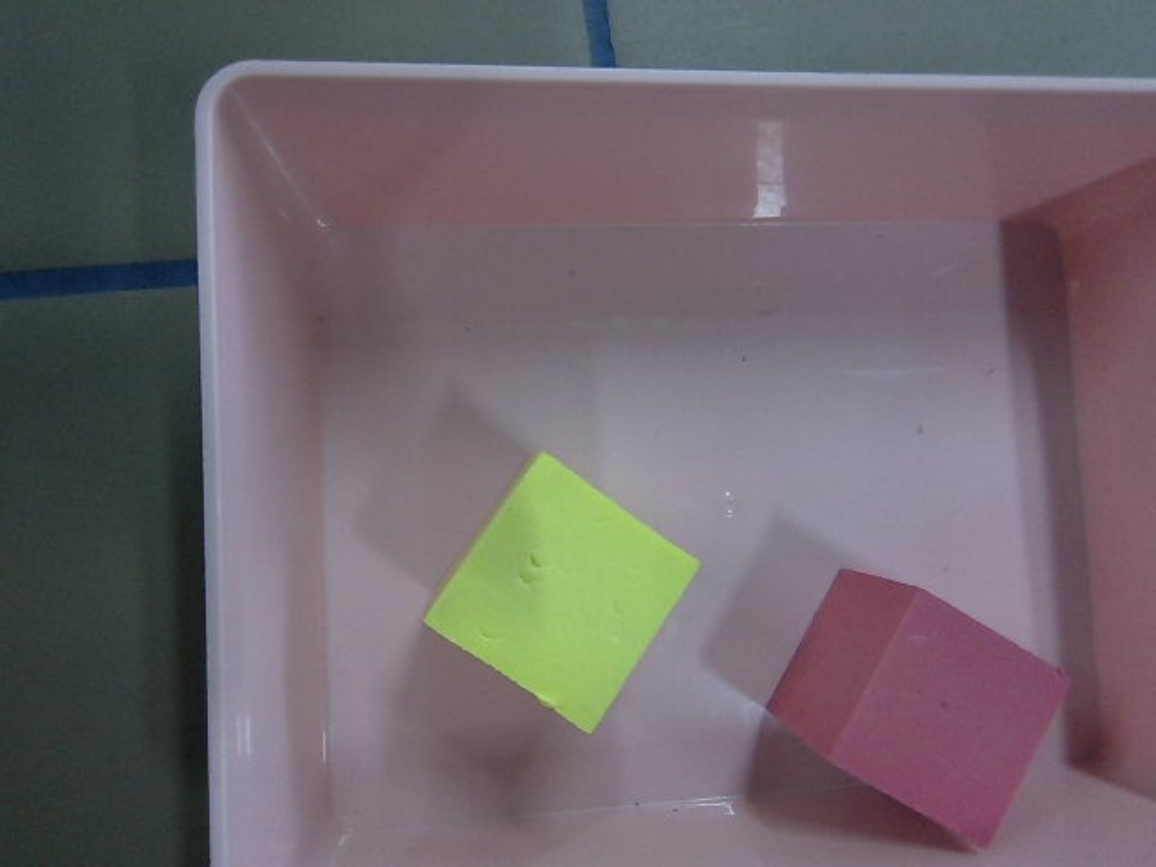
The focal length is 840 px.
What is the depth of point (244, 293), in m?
0.230
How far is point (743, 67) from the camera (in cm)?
34.4
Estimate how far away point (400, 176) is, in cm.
27.9
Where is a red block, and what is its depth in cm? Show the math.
Pixel: (913, 696)
Opposite edges: (870, 783), (966, 617)
Apparent size = √((966 - 870)² + (783 - 617)²) = 192 px
Actual size ≈ 6.1 cm
Distance from the camera = focal length · actual size / apparent size = 840 · 6.1 / 192 = 26.7 cm
